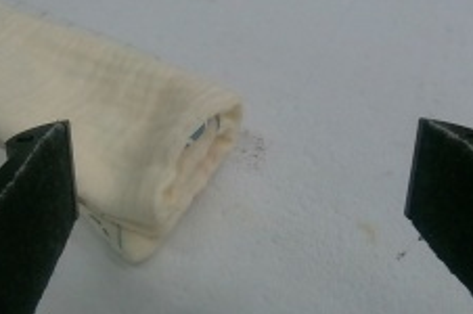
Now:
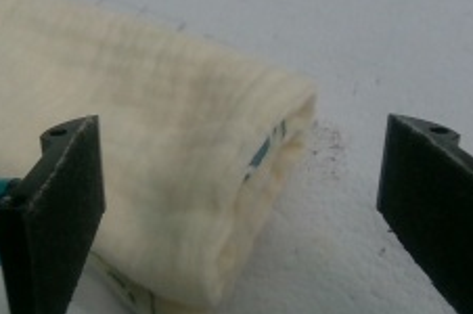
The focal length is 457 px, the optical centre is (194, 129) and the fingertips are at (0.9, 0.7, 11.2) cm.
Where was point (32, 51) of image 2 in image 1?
[46, 62]
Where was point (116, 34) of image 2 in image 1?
[108, 57]
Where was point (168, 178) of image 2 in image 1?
[136, 151]
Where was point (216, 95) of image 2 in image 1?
[175, 99]
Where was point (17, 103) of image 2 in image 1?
[33, 96]
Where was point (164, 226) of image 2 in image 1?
[131, 178]
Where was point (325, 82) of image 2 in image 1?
[257, 105]
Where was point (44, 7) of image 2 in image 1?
[58, 33]
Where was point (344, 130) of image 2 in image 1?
[266, 138]
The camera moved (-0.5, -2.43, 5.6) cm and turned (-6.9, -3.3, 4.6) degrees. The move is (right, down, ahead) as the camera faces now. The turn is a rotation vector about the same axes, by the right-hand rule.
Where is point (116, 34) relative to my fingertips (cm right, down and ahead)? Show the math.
In image 1: (108, 57)
Lens distortion: small
Without the rotation = (108, 57) rotated by (6.9, 3.3, -4.6) degrees = (125, 7)
Shift in y = 7 - 34 = -27 px
Pixels from centre = 7 - 129 = -122 px
Depth = (focal length × move down - pixels from centre × move ahead) / shift = (457 × (-2.43) - (-122) × 5.6) / (-27) = (-1110.51 - (-683.2)) / (-27) = -427.31 / (-27) = 15.8 cm
Right of the camera = (x - centre x) × depth / focal length = (116 - 194) × 15.8 / 457 = -2.7 cm
Down from the camera = (y - centre y) × depth / focal length = (34 - 129) × 15.8 / 457 = -3.3 cm
From the fingertips = (right, down, depth) - fingertips = (-2.7, -3.3, 15.8) - (0.9, 0.7, 11.2) = (-3.6, -4.0, 4.6) cm
Would closing now pinch that exact spot? no
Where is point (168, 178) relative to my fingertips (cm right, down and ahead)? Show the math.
In image 1: (136, 151)
Lens distortion: small
Without the rotation = (136, 151) rotated by (6.9, 3.3, -4.6) degrees = (162, 99)
Shift in y = 99 - 178 = -79 px
Pixels from centre = 99 - 129 = -30 px
Depth = (focal length × move down - pixels from centre × move ahead) / shift = (457 × (-2.43) - (-30) × 5.6) / (-79) = (-1110.51 - (-168)) / (-79) = -942.51 / (-79) = 11.9 cm
Right of the camera = (x - centre x) × depth / focal length = (168 - 194) × 11.9 / 457 = -0.7 cm
Down from the camera = (y - centre y) × depth / focal length = (178 - 129) × 11.9 / 457 = 1.3 cm
From the fingertips = (right, down, depth) - fingertips = (-0.7, 1.3, 11.9) - (0.9, 0.7, 11.2) = (-1.6, 0.6, 0.7) cm
Would closing now pinch that exact spot? yes
